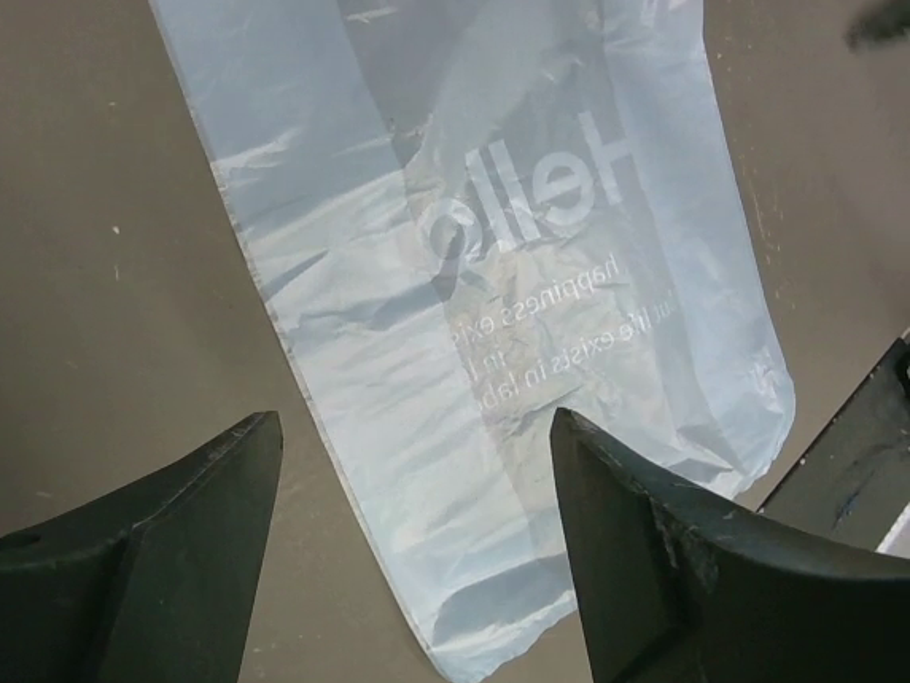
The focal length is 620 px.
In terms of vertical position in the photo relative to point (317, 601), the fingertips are further up.
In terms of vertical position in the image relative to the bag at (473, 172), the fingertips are further down.
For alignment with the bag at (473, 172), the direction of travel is right.
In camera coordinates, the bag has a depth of 327 mm.
